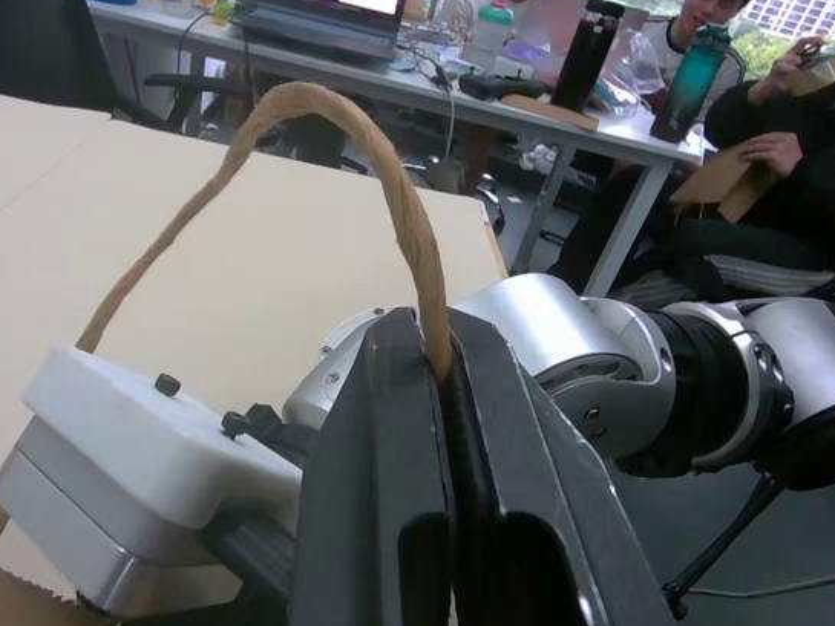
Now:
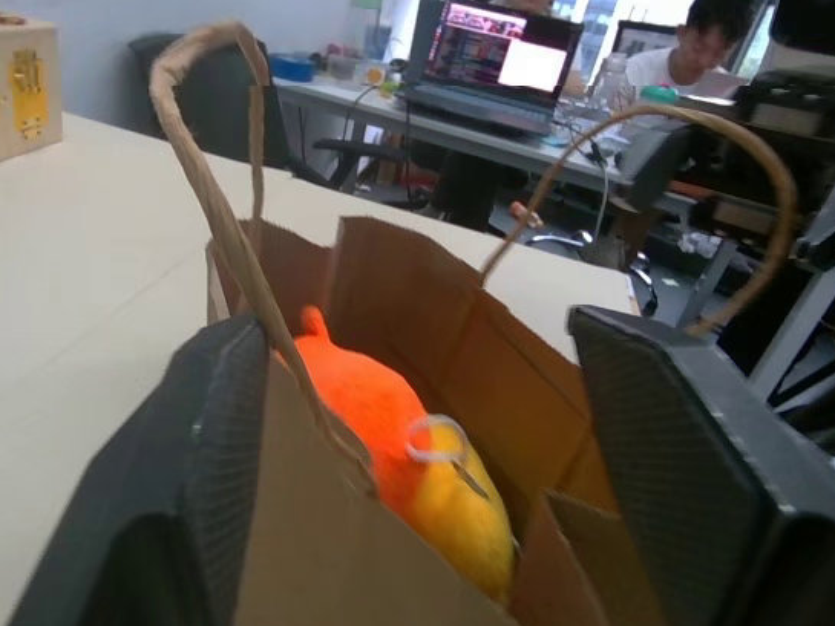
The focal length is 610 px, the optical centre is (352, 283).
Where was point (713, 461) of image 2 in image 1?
on the gripper
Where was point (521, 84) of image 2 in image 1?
[362, 6]
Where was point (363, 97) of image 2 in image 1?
[195, 25]
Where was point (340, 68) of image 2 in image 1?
out of view
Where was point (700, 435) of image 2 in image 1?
on the gripper
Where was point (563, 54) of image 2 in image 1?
out of view
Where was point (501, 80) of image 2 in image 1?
out of view
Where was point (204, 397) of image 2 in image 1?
on the gripper
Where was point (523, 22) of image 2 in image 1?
out of view
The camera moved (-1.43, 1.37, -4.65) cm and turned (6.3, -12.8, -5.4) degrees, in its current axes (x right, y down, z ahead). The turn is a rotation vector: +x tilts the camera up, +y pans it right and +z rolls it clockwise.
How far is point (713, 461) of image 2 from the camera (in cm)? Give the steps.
Match in image 1: it moves with the camera, so can't triangulate
Estimated depth ~ 6.4 cm
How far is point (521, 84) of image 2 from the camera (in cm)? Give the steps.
Match in image 1: (362, 6)
Lens distortion: small
With the camera's turn undone = (362, 6) rotated by (-6.3, 12.8, 5.4) degrees = (521, 84)
Shift in x = 521 - 521 = 0 px, too small to triangulate
Estimated depth ~ 120.3 cm
